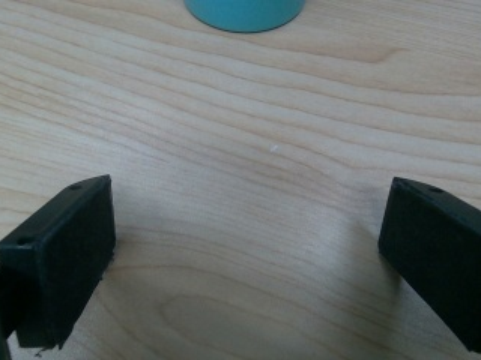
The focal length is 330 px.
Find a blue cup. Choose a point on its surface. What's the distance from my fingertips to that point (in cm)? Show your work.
Where the fingertips would meet: at (240, 198), depth ≈ 11.2 cm
Blue cup: at (233, 15), depth ≈ 13.6 cm
Forward = object depth − fingertip depth = 13.6 − 11.2 = 2.4 cm
Right of the fingertips ≈ -0.1 cm
Down from the fingertips ≈ -7.5 cm
Total distance = √(forward² + right² + down²) = √(2.4² + (-0.1)² + (-7.5)²) = 7.9 cm
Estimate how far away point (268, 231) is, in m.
0.101
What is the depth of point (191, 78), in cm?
13.1
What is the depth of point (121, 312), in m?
0.090
